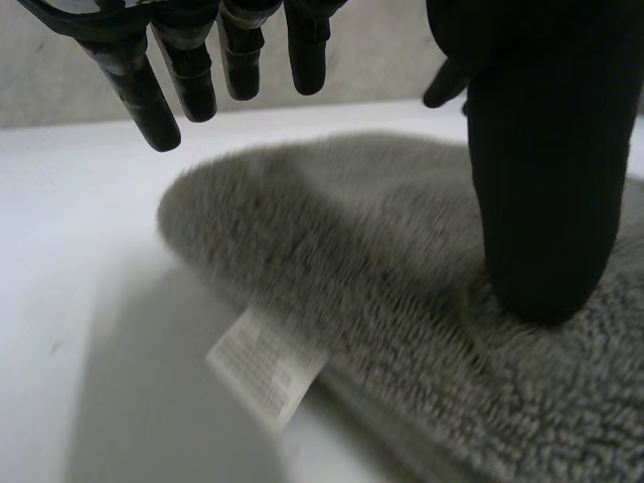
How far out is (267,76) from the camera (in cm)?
64.7

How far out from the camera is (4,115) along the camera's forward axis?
20.91 inches

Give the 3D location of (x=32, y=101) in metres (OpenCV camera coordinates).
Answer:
(-0.398, -0.197, 0.537)

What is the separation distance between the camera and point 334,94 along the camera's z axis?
0.707 metres

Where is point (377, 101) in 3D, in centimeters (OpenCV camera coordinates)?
(10.4, -27.3, 74.9)

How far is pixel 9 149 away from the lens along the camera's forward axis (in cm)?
46.1

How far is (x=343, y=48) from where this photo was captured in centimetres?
67.8

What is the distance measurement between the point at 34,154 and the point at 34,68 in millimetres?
163

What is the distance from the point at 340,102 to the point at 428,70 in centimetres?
19.2

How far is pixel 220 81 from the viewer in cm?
62.1

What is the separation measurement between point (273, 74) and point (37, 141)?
13.89 inches

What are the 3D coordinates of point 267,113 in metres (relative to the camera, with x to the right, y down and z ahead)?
(-0.094, -0.222, 0.666)

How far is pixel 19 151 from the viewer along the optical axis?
1.500 feet

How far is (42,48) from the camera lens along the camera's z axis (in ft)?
1.697

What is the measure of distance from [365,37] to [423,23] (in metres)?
0.120

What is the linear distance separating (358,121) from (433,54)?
9.91 inches

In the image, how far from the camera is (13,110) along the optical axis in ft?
1.748
